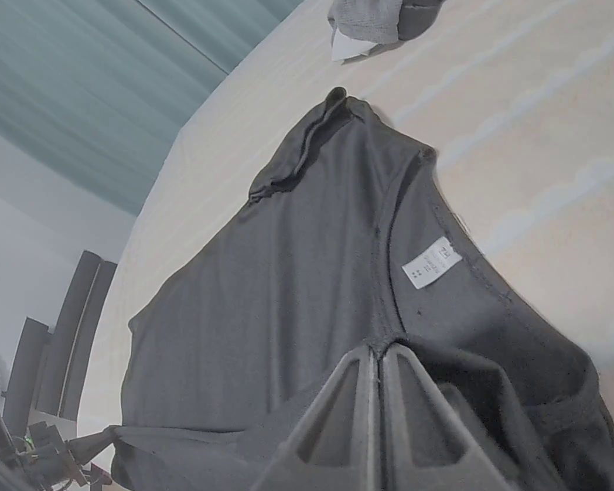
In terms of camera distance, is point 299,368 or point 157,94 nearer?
point 299,368

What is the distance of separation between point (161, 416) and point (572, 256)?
1.466 feet

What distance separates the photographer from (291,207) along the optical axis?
0.321 metres

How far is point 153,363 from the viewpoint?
44.2 centimetres

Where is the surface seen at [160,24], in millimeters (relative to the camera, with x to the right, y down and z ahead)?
(-817, -1083, 1275)

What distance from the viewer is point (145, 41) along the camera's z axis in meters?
1.354

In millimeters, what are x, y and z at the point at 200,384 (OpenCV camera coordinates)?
(-116, 148, 316)

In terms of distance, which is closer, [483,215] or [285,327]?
[483,215]

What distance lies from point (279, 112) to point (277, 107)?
3.1cm

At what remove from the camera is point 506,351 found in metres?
0.123

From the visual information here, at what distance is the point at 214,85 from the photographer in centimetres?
158.3

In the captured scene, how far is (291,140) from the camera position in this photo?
33.1 cm

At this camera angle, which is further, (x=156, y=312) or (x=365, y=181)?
(x=156, y=312)

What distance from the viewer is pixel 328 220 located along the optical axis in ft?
0.871

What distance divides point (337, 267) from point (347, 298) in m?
0.030

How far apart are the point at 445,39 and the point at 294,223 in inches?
9.90

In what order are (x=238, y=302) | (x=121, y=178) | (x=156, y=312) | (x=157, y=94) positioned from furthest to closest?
(x=121, y=178), (x=157, y=94), (x=156, y=312), (x=238, y=302)

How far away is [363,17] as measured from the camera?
28.6cm

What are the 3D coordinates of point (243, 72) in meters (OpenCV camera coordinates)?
(-0.274, -0.662, 1.081)

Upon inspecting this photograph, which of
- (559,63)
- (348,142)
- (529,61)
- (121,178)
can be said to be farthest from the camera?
(121,178)

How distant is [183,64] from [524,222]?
1.839 meters

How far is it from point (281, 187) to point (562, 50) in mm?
301

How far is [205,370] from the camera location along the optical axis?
32.1 cm
